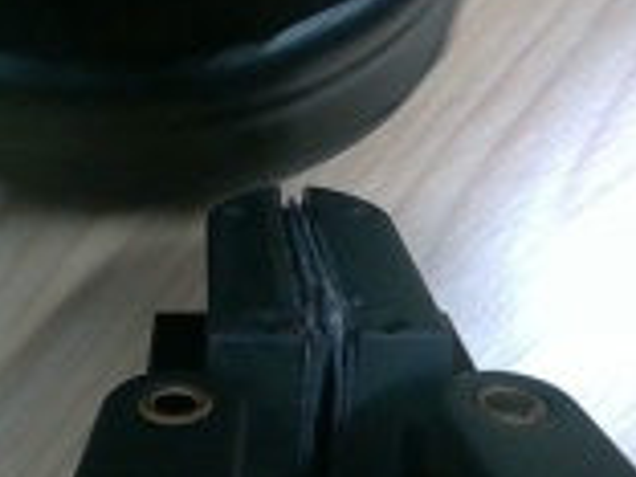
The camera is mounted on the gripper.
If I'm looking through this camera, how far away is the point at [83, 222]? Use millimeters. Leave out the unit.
117
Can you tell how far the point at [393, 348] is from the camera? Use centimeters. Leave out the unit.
8
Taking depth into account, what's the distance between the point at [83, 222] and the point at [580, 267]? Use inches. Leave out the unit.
3
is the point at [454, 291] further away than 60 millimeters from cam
Yes
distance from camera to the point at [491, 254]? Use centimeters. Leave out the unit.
12
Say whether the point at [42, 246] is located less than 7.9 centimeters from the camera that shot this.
No
